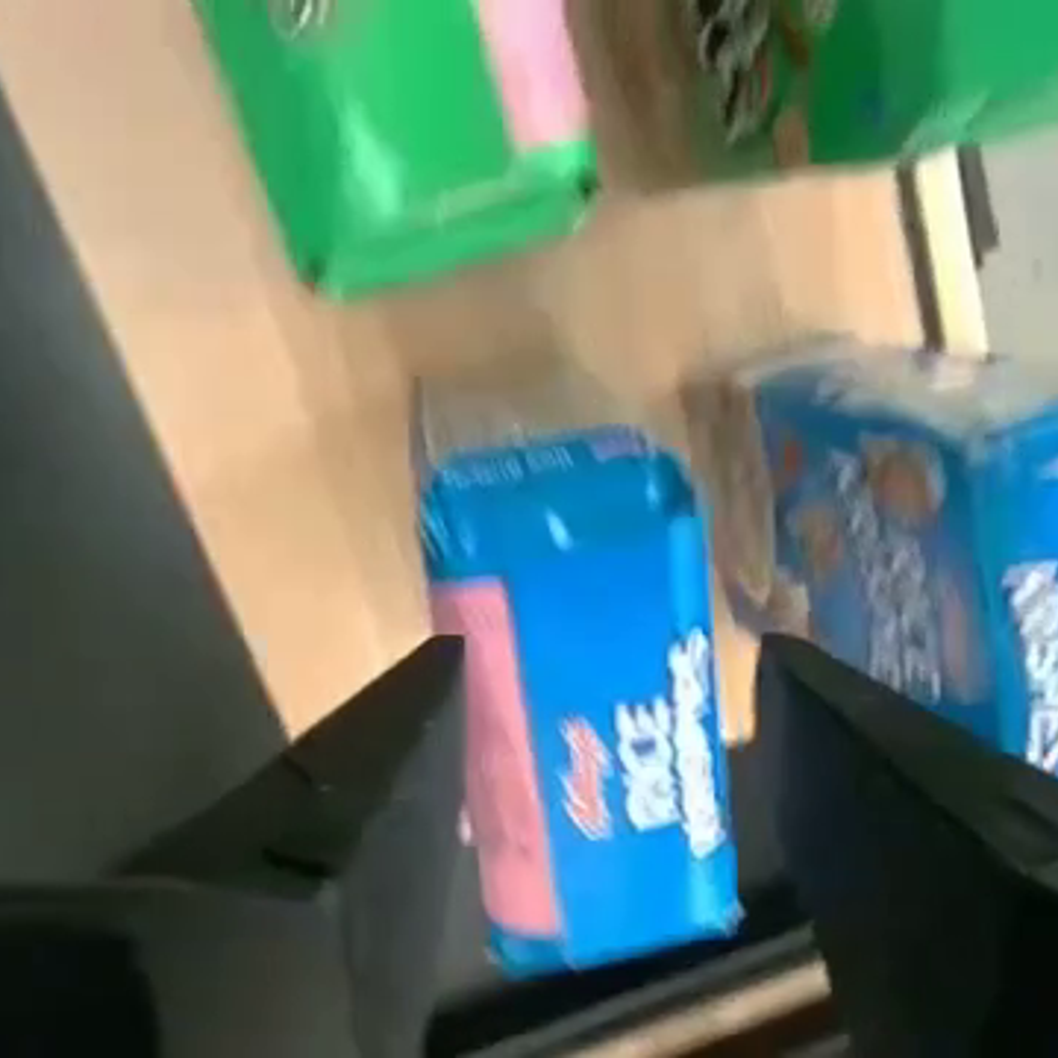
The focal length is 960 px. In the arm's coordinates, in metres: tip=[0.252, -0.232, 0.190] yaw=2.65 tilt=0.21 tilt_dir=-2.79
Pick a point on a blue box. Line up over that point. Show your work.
Blue box: pixel (971, 501)
Going straight down, the gripper lands at: (606, 644)
Offset right in the image ≈ 0.056 m
Offset up in the image ≈ 0.016 m
Image right, in the arm's axes = (cos(yaw), sin(yaw)) = (cos(2.65), sin(2.65)) = (-0.882, 0.472)
Image up, in the arm's axes = (-sin(yaw), cos(yaw)) = (-0.472, -0.882)
Move = offset right × image right + offset up × image up = 0.056 × (-0.882, 0.472) + 0.016 × (-0.472, -0.882) = (-0.057, 0.012) m
Target = tip + move = (0.252, -0.232) + (-0.057, 0.012) = (0.195, -0.220) m
Length of the move = √((-0.057)² + 0.012²) = 0.058 m
Lined up to begin with (within 0.02 m)? 0.058 ≥ 0.02, so no
